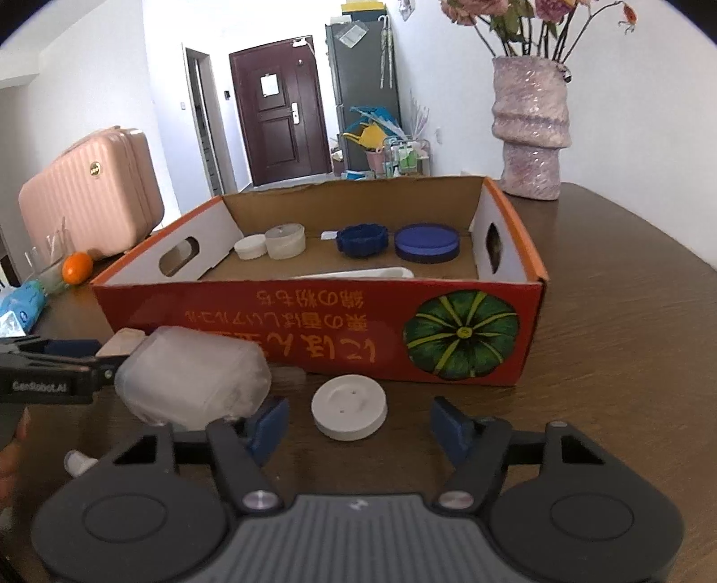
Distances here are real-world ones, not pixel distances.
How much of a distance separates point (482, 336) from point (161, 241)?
31.2 cm

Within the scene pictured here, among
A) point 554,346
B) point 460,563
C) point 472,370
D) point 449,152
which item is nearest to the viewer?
point 460,563

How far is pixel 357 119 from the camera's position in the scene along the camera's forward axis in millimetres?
2516

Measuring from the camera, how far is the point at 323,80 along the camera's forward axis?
3.62 metres

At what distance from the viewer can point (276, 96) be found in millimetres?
3715

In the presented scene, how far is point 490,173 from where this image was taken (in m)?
1.12

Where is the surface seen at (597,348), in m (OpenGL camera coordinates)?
(0.167, -0.018, -0.193)

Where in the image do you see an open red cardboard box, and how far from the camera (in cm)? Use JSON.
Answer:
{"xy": [314, 332], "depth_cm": 18.2}

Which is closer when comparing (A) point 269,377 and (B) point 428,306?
(B) point 428,306

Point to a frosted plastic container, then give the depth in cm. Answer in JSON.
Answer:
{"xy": [193, 388], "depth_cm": 15.5}

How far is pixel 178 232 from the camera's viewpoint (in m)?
0.31

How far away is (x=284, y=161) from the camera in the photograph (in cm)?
429.5

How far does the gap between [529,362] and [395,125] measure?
2348mm

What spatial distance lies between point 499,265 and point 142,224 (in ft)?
1.93

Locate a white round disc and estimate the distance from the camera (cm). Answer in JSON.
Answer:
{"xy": [350, 406], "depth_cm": 17.4}

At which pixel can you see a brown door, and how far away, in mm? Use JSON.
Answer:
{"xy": [274, 121], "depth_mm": 3935}

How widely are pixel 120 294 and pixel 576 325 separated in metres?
0.35

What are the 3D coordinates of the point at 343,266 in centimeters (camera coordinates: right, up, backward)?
(-1.8, 5.5, -32.2)

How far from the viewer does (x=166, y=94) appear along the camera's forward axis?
6.667 feet

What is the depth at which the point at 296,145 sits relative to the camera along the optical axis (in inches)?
163.96

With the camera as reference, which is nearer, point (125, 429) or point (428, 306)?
point (428, 306)
